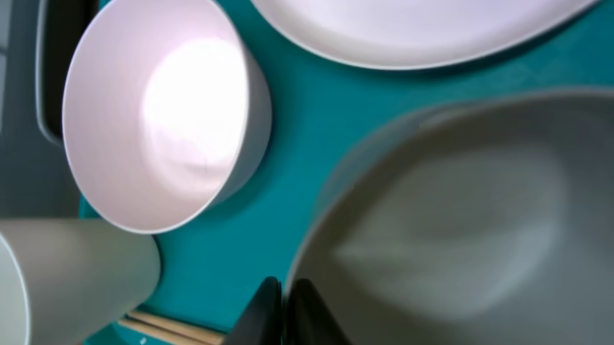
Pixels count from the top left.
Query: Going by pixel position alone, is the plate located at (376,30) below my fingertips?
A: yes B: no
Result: B
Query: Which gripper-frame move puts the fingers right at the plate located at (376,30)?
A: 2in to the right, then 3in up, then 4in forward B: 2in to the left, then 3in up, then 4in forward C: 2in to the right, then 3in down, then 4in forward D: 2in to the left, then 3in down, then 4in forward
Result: A
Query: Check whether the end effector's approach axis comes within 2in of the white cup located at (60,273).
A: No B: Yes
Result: A
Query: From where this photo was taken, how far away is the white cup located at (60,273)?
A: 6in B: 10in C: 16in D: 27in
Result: A
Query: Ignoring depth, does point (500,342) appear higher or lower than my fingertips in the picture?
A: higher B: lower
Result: B
